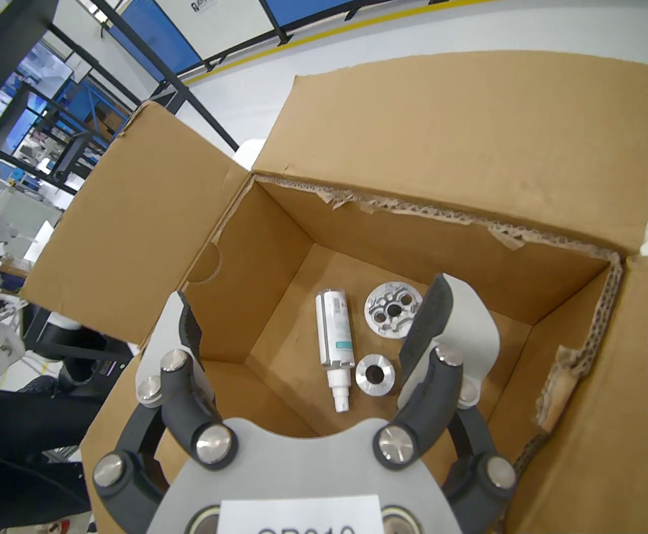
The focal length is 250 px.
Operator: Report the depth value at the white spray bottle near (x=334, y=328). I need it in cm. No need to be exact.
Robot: It's roughly 28 centimeters from the lens.
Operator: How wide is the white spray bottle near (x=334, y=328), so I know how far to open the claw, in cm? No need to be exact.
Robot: About 4 centimeters across.
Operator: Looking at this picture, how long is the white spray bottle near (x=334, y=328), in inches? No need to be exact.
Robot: It comes to about 5 inches.
